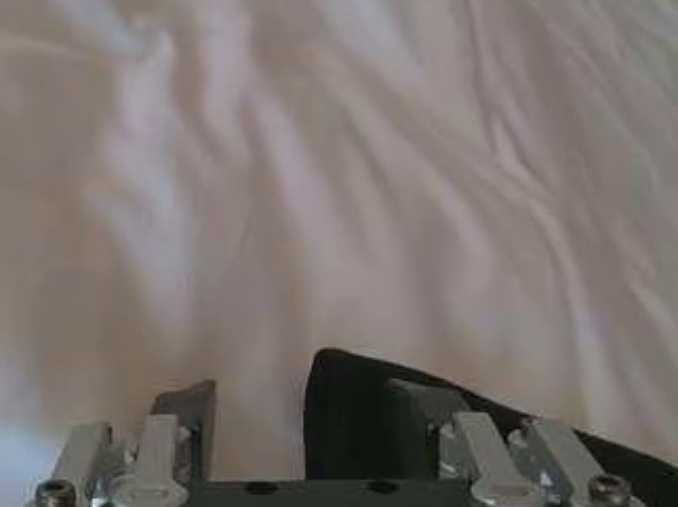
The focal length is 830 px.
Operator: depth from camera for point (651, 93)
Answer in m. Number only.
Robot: 0.699
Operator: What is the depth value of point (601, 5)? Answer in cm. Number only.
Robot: 77.7
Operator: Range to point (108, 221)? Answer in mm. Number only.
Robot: 222
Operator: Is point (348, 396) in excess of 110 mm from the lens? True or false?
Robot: true
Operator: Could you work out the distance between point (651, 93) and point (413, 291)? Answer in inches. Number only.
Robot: 19.5
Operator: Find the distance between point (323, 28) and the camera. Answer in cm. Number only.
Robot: 40.1
